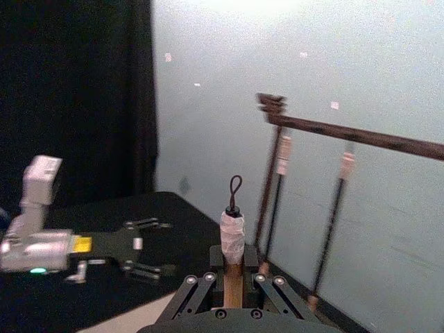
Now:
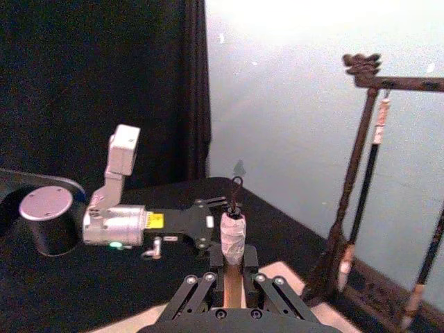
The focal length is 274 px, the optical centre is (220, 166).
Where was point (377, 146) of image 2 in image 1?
[282, 176]
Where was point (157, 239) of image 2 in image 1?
[82, 263]
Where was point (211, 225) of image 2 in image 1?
[138, 247]
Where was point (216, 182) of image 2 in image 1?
[161, 197]
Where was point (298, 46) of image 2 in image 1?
[233, 74]
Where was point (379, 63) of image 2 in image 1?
[282, 103]
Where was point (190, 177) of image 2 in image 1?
[137, 192]
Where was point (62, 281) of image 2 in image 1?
out of view
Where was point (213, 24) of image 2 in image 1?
[159, 44]
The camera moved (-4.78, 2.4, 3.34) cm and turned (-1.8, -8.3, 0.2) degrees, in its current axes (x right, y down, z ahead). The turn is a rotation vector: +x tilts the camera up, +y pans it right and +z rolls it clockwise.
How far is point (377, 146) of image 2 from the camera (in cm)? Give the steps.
Same point in image 1: (282, 176)
Lens distortion: small
With the camera's turn undone = (282, 176) rotated by (1.8, 8.3, -0.2) degrees = (325, 167)
Disparity in x = 325 − 377 = -52 px
Pixels from centre = 325 − 220 = 105 px
Depth = (focal length × move right − pixels from centre × move ahead) / disparity = (274 × (-4.78) − 105 × 3.34) / (-52) = (-1309.72 − 350.7) / (-52) = -1660.42 / (-52) = 31.9 cm
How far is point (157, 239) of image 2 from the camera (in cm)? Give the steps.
Same point in image 1: (82, 263)
Lens distortion: small
With the camera's turn undone = (82, 263) rotated by (1.8, 8.3, -0.2) degrees = (130, 248)
Disparity in x = 130 − 157 = -27 px
Pixels from centre = 130 − 220 = -90 px
Depth = (focal length × move right − pixels from centre × move ahead) / disparity = (274 × (-4.78) − (-90) × 3.34) / (-27) = (-1309.72 − (-300.6)) / (-27) = -1009.12 / (-27) = 37.4 cm
